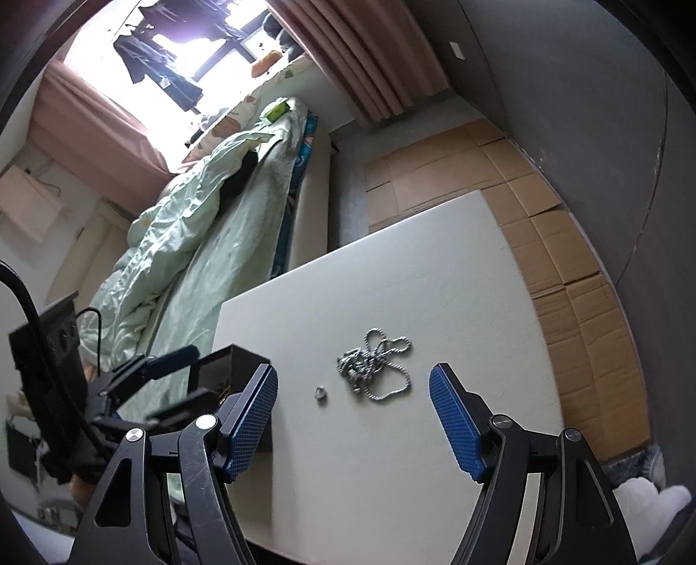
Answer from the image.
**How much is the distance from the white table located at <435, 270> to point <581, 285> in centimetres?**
About 54.7 cm

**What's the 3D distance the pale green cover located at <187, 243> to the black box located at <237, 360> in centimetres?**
About 58.7 cm

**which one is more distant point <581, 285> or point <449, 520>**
Point <581, 285>

